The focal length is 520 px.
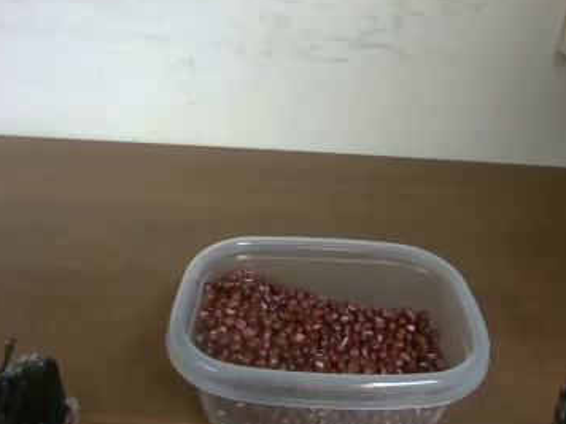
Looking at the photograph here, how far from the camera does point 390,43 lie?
0.571 m

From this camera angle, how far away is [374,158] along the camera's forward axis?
0.629 meters

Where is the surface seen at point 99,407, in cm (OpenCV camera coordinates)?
(-10.4, 11.2, 30.5)

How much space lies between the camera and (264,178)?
568mm

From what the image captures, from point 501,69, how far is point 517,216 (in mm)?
181

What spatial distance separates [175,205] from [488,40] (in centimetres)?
39.1

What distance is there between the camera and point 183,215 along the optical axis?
0.492m

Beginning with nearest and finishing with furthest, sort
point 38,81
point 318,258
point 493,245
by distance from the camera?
point 318,258, point 493,245, point 38,81

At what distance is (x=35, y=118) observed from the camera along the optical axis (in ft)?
2.066

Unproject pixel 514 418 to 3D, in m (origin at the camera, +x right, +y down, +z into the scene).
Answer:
(0.140, 0.125, 0.304)

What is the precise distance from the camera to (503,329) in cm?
36.9

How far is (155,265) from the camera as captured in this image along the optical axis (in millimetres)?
421

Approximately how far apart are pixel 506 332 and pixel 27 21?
569 mm

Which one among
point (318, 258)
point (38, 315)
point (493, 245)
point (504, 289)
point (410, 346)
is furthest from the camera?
point (493, 245)

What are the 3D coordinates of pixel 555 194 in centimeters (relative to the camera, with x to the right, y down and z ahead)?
(31.4, -2.0, 57.2)

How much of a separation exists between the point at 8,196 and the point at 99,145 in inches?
5.39

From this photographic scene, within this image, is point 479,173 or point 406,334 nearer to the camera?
point 406,334

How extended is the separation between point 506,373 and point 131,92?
0.492m

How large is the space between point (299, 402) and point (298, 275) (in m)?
0.108

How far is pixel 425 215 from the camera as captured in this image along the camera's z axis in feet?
1.684

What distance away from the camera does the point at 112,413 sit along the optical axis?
0.301m

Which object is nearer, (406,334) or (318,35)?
(406,334)

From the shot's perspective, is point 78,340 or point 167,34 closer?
point 78,340
